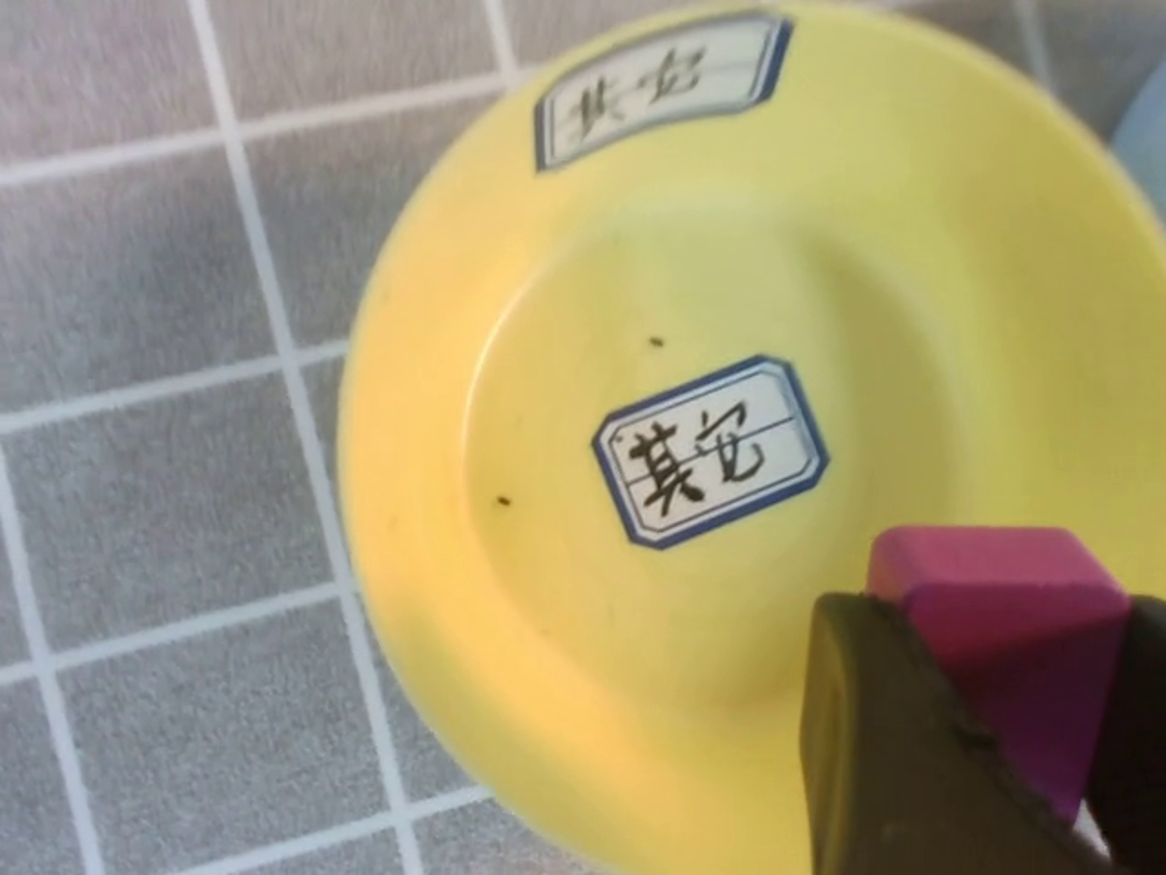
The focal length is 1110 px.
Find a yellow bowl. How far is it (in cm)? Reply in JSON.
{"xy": [547, 602], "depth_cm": 18.1}
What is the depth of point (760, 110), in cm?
16.7
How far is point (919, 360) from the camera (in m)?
0.189
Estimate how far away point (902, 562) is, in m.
0.111
